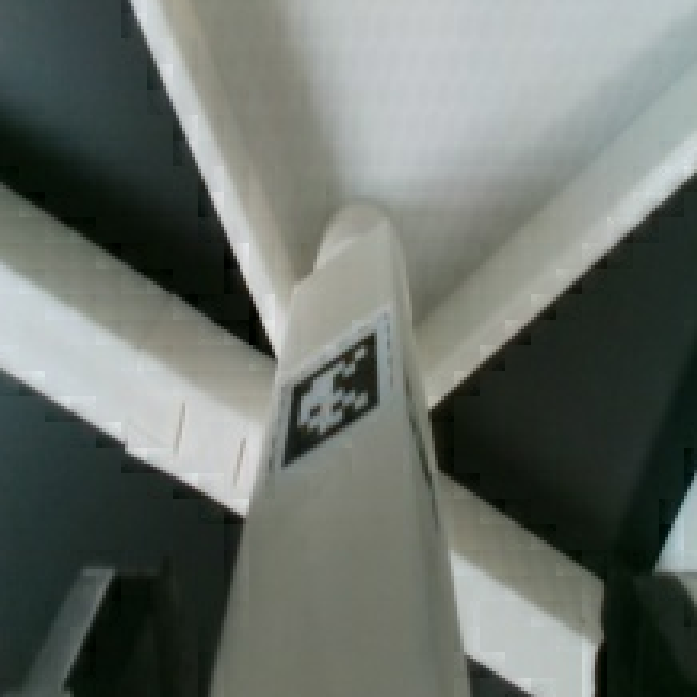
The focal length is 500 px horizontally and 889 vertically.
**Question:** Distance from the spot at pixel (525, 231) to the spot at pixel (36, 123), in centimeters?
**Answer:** Roughly 16.9 centimeters

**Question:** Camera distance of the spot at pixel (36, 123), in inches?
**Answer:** Roughly 6.9 inches

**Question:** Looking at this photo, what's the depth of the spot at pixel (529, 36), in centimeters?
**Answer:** Roughly 16.1 centimeters

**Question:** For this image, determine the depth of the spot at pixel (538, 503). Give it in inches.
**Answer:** Roughly 8.0 inches

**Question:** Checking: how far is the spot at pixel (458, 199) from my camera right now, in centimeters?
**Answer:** Roughly 17.4 centimeters

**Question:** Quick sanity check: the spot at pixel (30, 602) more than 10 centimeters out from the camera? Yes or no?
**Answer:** Yes

